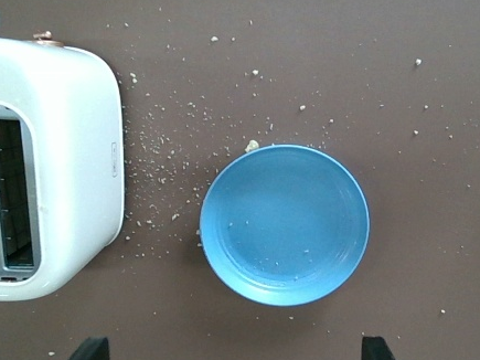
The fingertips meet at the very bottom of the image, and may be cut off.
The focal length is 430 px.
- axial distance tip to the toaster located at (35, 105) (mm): 176
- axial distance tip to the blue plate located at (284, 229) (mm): 355
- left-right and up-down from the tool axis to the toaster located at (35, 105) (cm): 17 left, 11 up
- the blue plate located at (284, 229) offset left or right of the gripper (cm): 3 right
